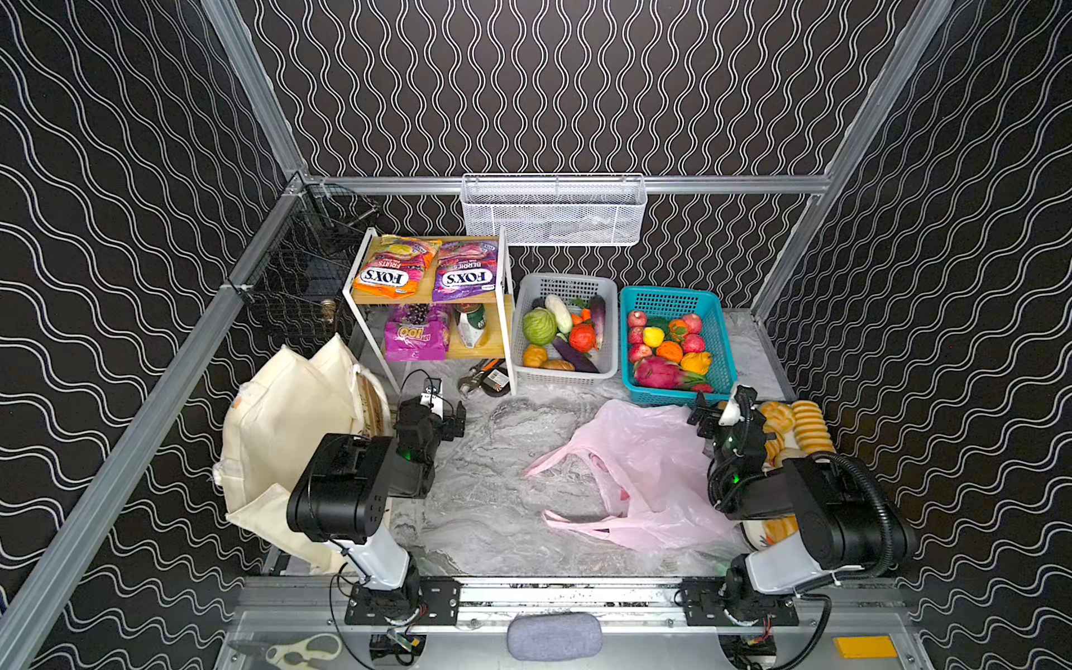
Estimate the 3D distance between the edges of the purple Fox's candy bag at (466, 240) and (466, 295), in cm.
13.0
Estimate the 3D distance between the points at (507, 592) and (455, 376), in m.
0.51
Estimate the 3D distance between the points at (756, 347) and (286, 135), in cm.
122.9
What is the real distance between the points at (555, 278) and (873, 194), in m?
0.72
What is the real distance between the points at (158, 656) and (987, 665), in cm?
119.8
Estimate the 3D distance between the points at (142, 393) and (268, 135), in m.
0.57
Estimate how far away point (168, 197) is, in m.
0.61
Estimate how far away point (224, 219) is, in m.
0.73
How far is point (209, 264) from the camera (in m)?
0.69
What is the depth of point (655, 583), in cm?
79.4
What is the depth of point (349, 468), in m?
0.55
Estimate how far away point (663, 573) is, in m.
0.80
